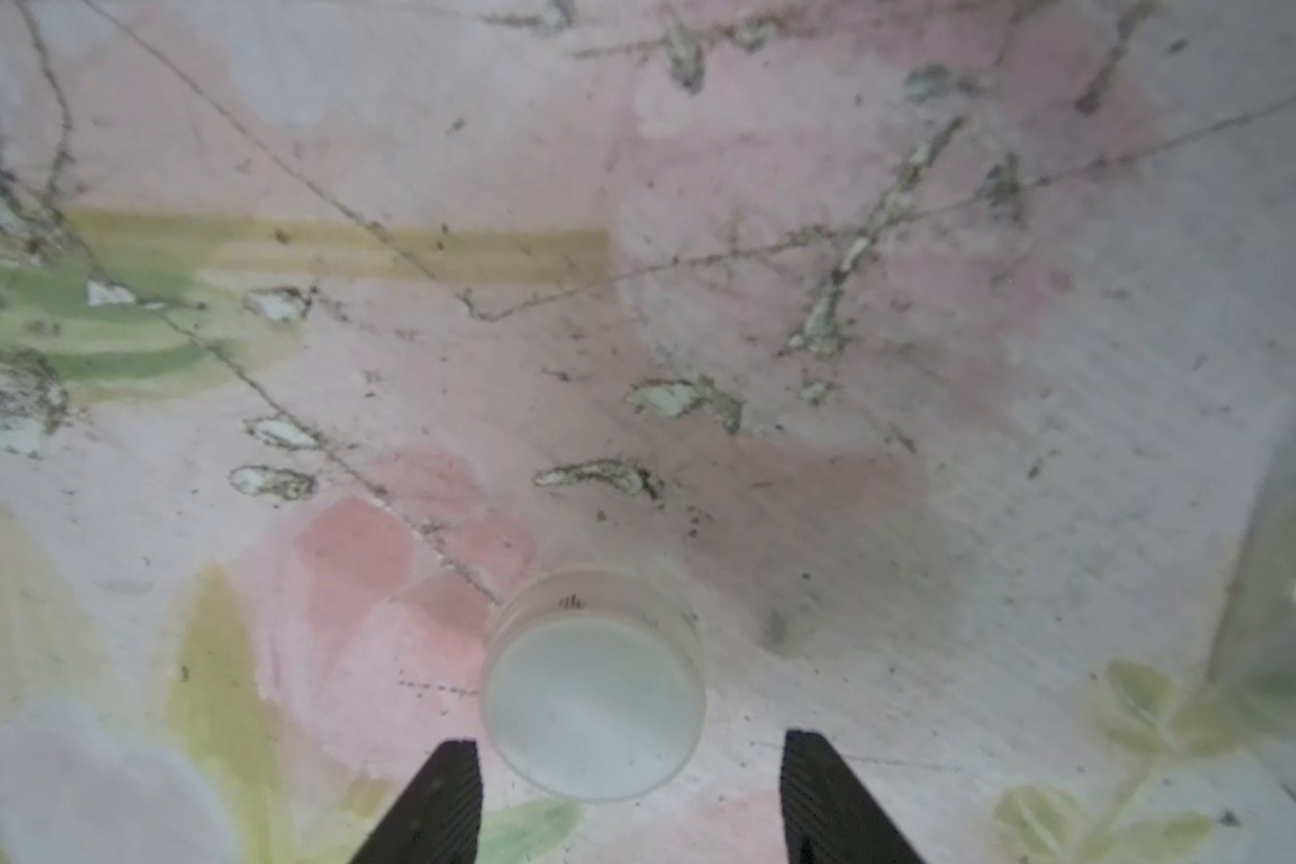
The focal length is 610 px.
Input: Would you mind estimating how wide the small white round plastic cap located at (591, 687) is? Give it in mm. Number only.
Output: 38
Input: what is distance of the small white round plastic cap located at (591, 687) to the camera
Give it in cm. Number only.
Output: 10.1
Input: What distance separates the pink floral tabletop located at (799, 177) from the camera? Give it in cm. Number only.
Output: 8.4
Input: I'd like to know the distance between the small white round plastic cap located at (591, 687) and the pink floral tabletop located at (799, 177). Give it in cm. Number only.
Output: 8.1
